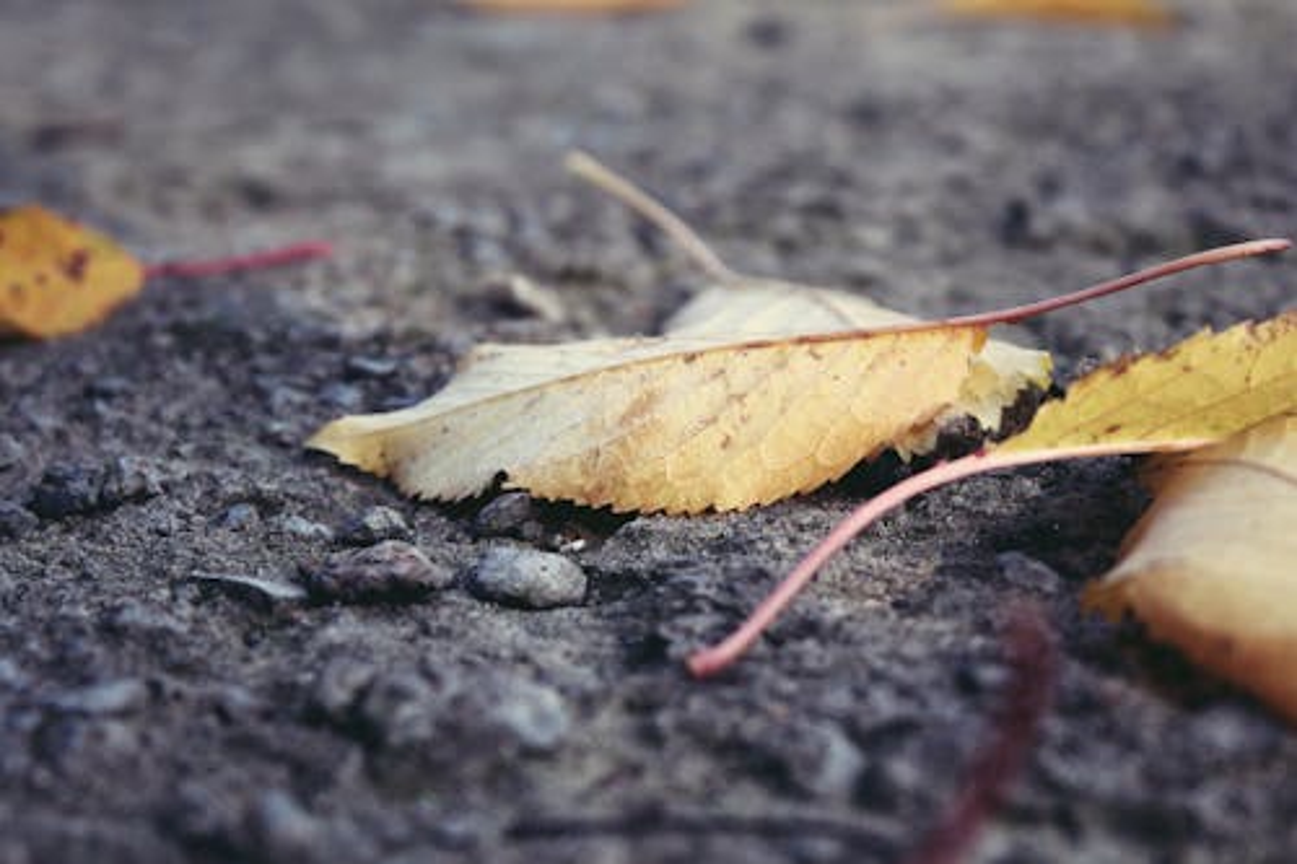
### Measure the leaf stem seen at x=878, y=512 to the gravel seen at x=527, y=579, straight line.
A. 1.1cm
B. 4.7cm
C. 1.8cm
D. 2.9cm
D.

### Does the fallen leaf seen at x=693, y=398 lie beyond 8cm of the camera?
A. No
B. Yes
B.

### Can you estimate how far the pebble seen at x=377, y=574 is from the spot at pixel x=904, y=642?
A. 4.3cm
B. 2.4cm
A.

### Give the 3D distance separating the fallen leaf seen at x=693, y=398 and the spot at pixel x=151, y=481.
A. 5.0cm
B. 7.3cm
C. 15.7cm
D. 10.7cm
A.

